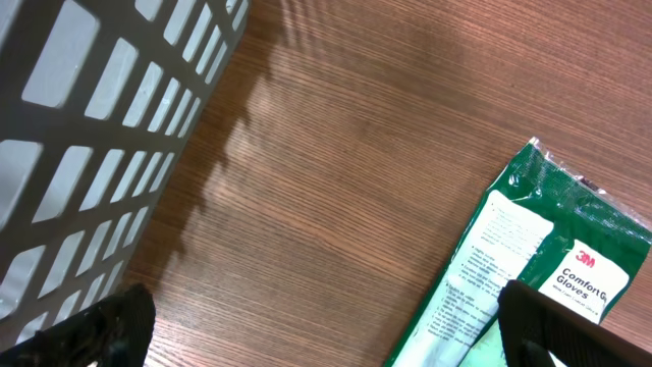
### How much should the hand move up or down, in its own frame, to line up with the grey basket @ x=112, y=64?
up by 0.061 m

### For alignment with the grey basket @ x=112, y=64, is a left correction of the hand required?
yes

### Ignoring left-right and up-down, how far ahead of the fingers along the gripper's pointing direction is the packet @ x=553, y=236?
0.131 m

### State whether the packet @ x=553, y=236 appears left or right of the gripper.
right

